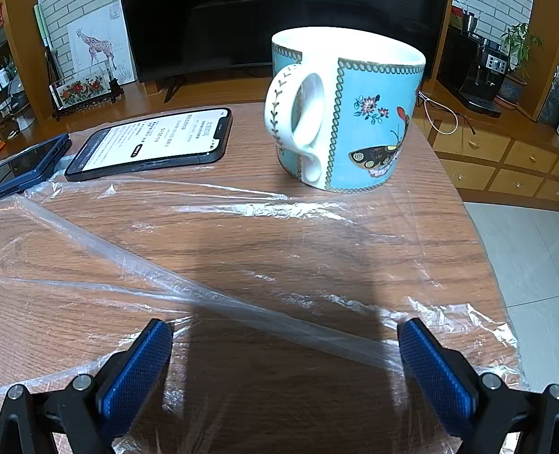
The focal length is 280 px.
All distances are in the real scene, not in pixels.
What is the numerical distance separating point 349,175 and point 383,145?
0.026 meters

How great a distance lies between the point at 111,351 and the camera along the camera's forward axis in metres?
0.103

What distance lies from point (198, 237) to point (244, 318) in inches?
2.04

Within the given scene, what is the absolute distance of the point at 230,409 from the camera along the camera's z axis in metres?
0.090

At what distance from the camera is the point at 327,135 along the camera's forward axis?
132mm

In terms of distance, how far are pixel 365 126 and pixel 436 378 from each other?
11.4cm

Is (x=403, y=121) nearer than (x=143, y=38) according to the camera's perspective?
Yes

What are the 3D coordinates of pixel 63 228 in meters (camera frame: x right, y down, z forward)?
(-0.152, -0.002, 0.153)

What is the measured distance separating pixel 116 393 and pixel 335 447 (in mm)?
79

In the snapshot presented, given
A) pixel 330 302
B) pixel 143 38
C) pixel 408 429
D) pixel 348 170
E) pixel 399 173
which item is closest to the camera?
pixel 408 429

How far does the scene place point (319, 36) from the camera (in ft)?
0.458

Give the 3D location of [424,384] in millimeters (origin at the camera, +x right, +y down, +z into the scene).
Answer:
(51, 55, 77)

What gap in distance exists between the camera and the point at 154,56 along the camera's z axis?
2.900 feet

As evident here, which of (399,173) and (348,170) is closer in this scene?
(348,170)

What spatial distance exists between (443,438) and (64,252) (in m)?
0.228

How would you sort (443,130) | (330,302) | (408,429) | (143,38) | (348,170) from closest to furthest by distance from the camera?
(408,429) → (330,302) → (348,170) → (143,38) → (443,130)

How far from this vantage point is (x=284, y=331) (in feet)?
0.364

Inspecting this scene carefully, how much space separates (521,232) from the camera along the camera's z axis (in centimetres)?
111.5

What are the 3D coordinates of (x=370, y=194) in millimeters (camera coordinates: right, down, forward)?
(54, -20, 160)

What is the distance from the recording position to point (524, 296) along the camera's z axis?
879mm

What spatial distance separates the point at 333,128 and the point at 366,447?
0.464ft

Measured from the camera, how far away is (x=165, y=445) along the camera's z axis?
7.9cm

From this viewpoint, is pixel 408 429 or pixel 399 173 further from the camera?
pixel 399 173
